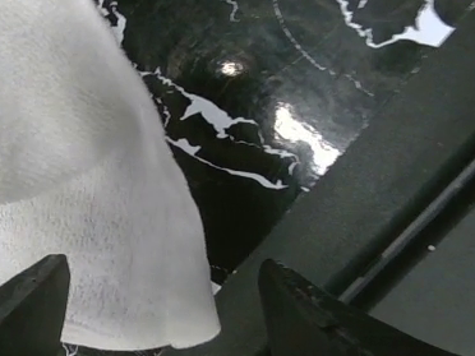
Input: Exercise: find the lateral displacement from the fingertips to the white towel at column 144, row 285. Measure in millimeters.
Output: 6 left
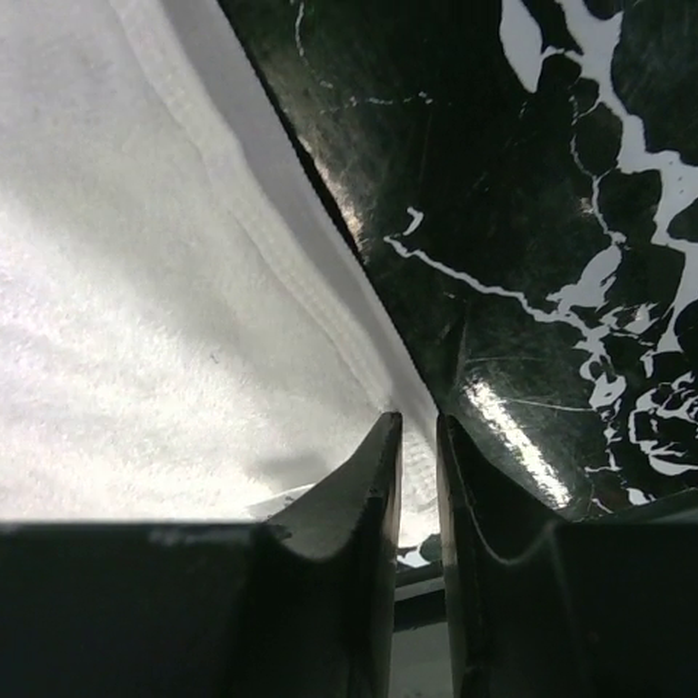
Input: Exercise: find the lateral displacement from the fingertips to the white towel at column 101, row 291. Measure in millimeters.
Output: 77 left
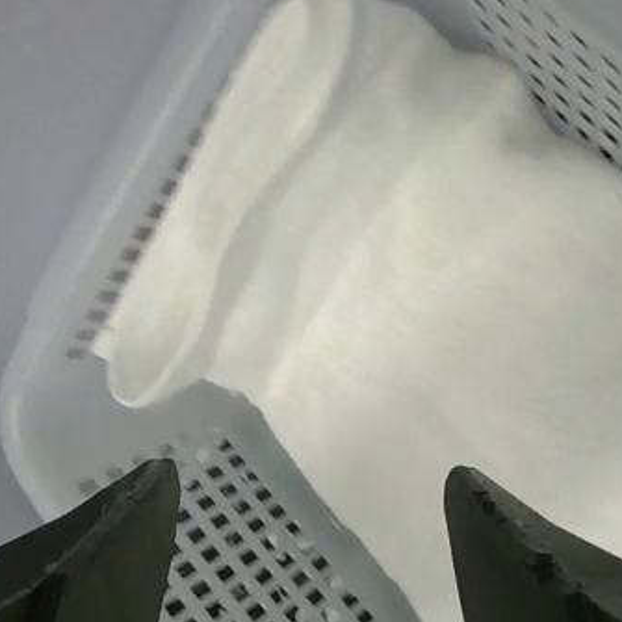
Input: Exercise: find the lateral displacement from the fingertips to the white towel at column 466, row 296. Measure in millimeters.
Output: 54 right
